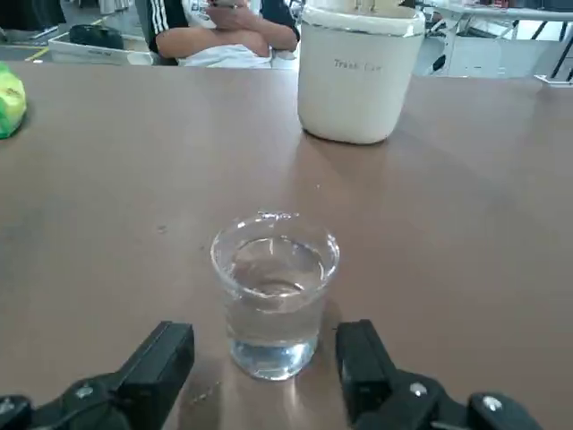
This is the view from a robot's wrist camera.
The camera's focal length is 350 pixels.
Estimate the real-world distance between the point at 312,168 and the point at 106,235.
(A) 565 millimeters (B) 122 millimeters (C) 339 millimeters (D) 203 millimeters
-> (D) 203 millimeters
how far away is the seated person at 224,31 from the camera in this shot
(A) 4089 millimeters (B) 1125 millimeters (C) 1730 millimeters (D) 2660 millimeters
-> (B) 1125 millimeters
What's the spatial distance between the point at 343,248 and the seated person at 224,31?
(A) 1097 millimeters (B) 627 millimeters
-> (A) 1097 millimeters
please estimate depth for the point at 343,248
(A) 128 millimeters (B) 561 millimeters (C) 268 millimeters (D) 61 millimeters
-> (C) 268 millimeters
